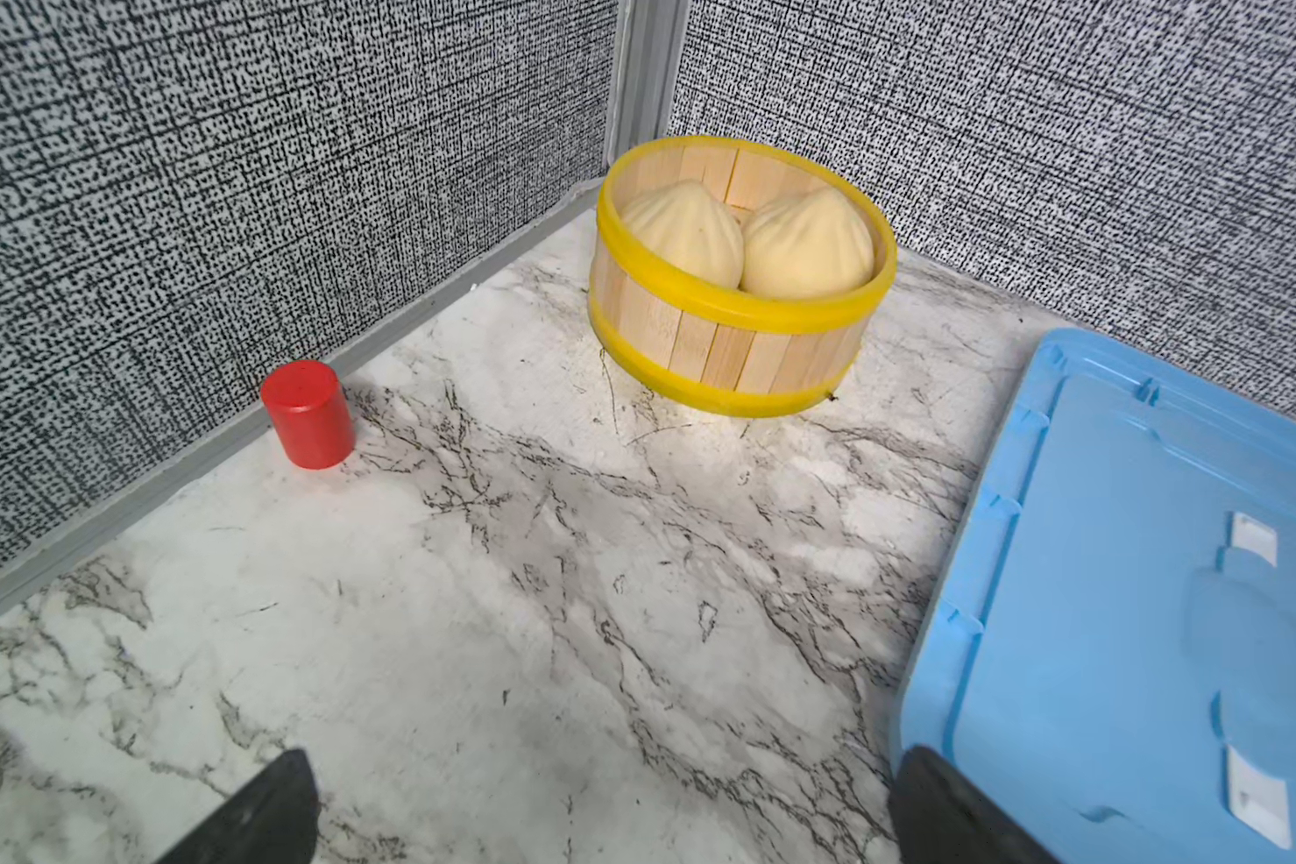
Not the pixel distance, the real one: how far is the red cup located at (305, 402) from the yellow steamer basket located at (731, 351)? Measure in inches.

Approx. 7.5 inches.

What's the distance to the blue lid from the camera position? Measure in inches.

Approx. 9.6 inches.

Does the red cup or the yellow steamer basket sit farther from the camera?

The yellow steamer basket.

will need to grip the yellow steamer basket, how wide is it
Measure in inches.

Approx. 5.5 inches.

I'm about to grab the red cup. How wide is it? Measure in inches.

Approx. 1.2 inches.

